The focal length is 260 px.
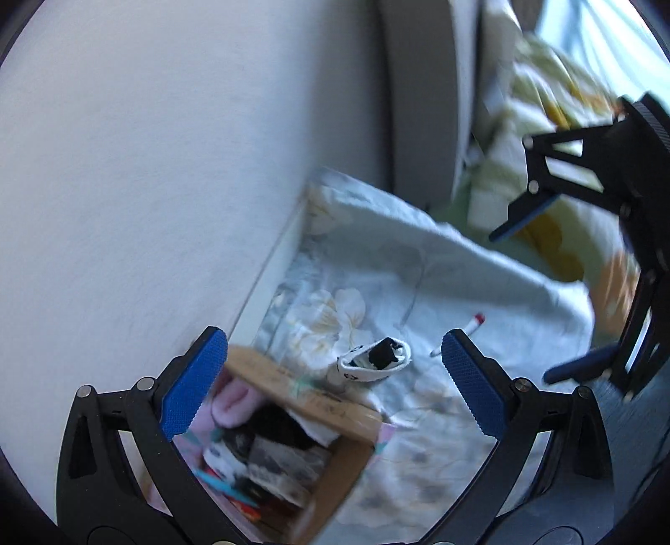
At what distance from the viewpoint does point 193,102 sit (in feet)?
0.45

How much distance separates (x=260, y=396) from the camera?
241 millimetres

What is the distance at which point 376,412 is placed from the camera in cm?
21.4

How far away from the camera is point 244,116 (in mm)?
190

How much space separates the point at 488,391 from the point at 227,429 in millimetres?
283

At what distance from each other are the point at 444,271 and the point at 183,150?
285mm

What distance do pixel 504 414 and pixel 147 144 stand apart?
0.22 metres

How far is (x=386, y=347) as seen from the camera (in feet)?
0.77

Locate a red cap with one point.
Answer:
[479, 318]

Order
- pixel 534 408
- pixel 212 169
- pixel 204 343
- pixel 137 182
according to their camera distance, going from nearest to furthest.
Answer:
pixel 534 408 < pixel 204 343 < pixel 137 182 < pixel 212 169

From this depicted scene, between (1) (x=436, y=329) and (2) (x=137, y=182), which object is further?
(1) (x=436, y=329)

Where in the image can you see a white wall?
(147, 168)

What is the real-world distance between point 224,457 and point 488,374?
0.29 m

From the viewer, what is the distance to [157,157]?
0.428 ft

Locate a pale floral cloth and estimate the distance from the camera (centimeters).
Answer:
(419,268), 28.9 centimeters

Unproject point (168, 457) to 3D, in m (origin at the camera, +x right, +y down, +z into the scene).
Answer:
(-0.040, 0.046, 0.041)

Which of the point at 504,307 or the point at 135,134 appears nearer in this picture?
the point at 135,134

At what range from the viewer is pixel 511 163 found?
1.285 feet

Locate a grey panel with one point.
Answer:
(419,84)

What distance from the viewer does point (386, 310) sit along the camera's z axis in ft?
0.93

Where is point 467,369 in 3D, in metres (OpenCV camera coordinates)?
(0.048, 0.036, 0.079)

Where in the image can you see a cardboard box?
[302, 403]
